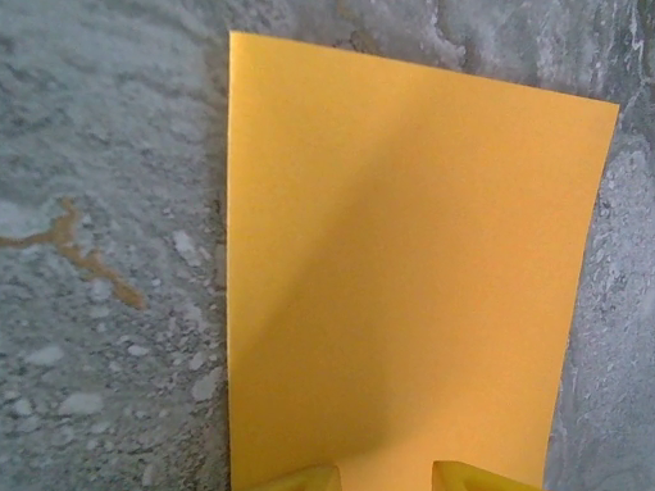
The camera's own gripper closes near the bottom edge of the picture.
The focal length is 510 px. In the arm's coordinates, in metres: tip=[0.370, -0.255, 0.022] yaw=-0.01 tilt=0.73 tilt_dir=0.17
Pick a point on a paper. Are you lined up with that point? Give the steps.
Paper: pixel (412, 200)
Spot straight below the gripper: (365, 478)
Offset right in the image ≈ 0.008 m
Offset up in the image ≈ 0.052 m
Image right, in the arm's axes = (cos(yaw), sin(yaw)) = (cos(-0.01), sin(-0.01)) = (1.000, -0.010)
Image up, in the arm's axes = (-sin(yaw), cos(yaw)) = (0.010, 1.000)
Move = offset right × image right + offset up × image up = 0.008 × (1.000, -0.010) + 0.052 × (0.010, 1.000) = (0.009, 0.052) m
Goal = tip + move = (0.370, -0.255) + (0.009, 0.052) = (0.379, -0.203) m
Length of the move = √(0.009² + 0.052²) = 0.053 m
Lined up (within 0.02 m)? 0.053 ≥ 0.02, so no
